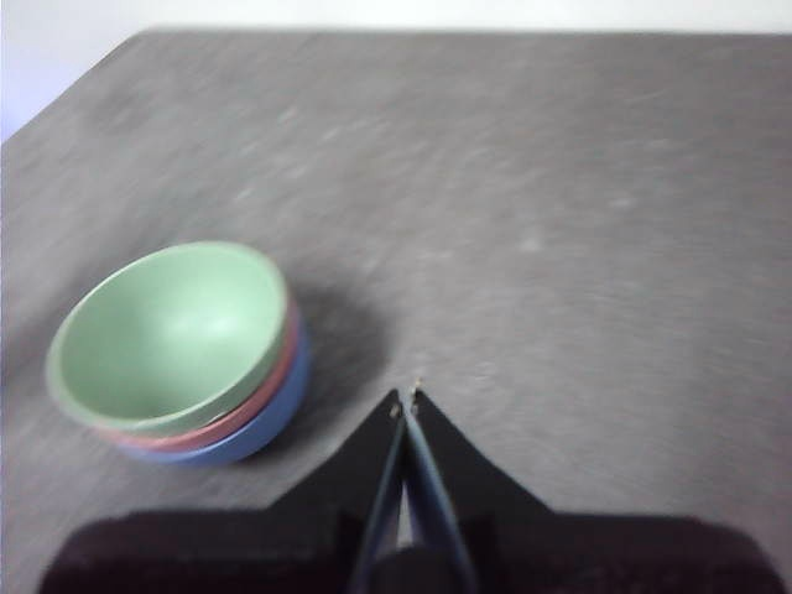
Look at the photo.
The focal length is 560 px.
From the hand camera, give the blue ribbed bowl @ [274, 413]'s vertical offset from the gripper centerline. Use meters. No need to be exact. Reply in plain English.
Approximately 0.14 metres down.

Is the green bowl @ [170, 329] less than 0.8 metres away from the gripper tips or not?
Yep

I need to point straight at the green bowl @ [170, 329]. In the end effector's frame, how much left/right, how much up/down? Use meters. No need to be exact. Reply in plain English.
Move the gripper 0.18 metres left and 0.11 metres down.

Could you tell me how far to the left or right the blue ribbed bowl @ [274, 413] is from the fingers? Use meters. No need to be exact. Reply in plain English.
0.09 metres left, approximately.

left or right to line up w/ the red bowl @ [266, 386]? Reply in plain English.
Left, that's it.

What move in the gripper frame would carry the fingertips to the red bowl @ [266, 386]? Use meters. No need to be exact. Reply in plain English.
In the gripper frame, the offset from the fingertips to the red bowl @ [266, 386] is 0.09 metres left, 0.11 metres down and 0.20 metres forward.

